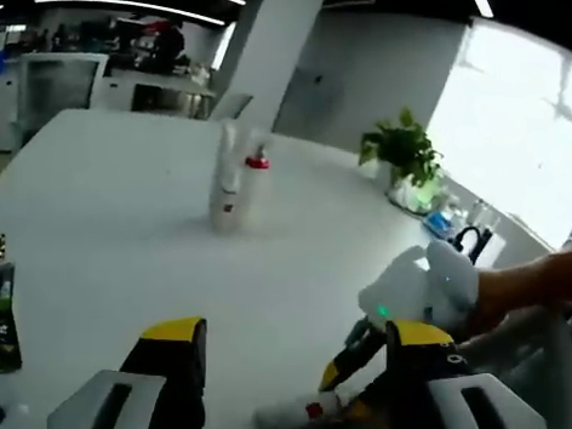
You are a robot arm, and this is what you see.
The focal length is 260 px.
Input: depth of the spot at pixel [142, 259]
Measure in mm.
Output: approximately 314 mm
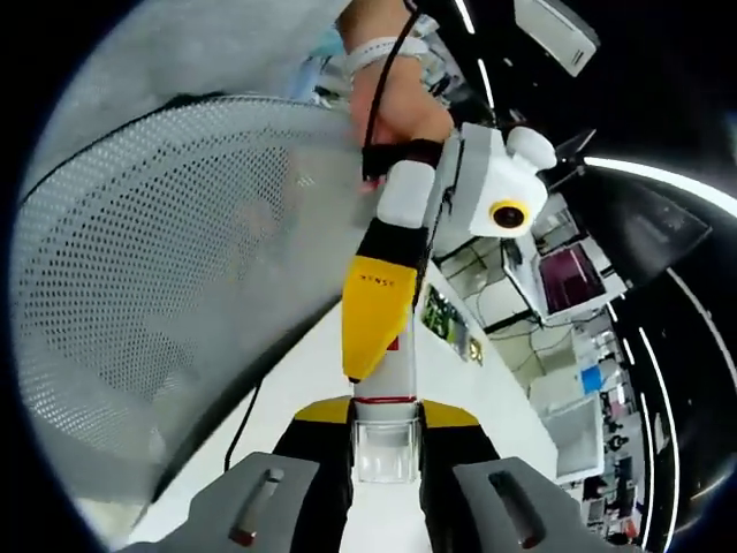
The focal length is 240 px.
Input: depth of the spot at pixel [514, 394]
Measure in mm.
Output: approximately 594 mm
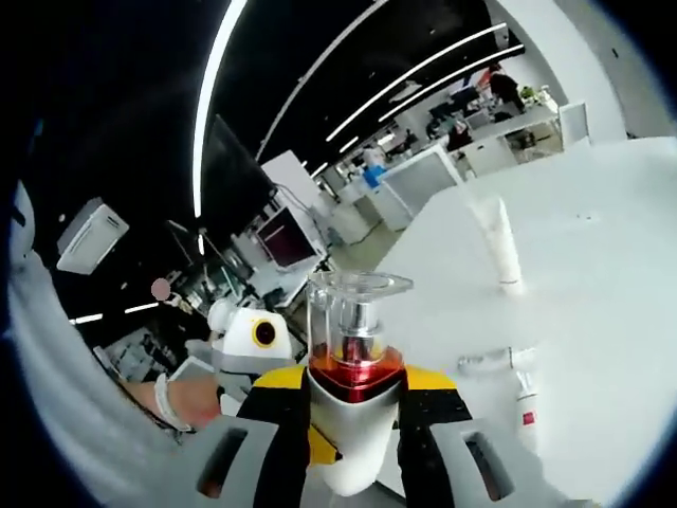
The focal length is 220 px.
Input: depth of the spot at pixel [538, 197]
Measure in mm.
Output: approximately 481 mm
